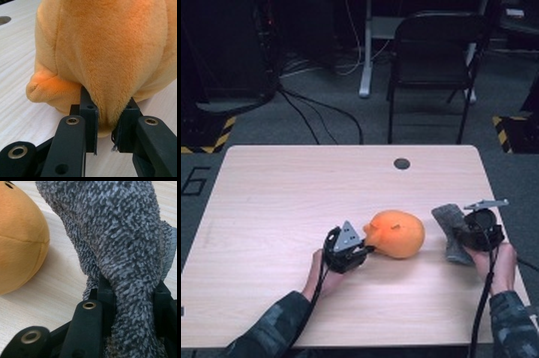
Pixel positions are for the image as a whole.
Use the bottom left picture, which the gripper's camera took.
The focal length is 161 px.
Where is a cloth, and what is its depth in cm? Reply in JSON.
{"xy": [119, 247], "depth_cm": 7.3}
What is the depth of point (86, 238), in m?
0.081
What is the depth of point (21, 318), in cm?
16.4
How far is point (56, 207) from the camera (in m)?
0.084
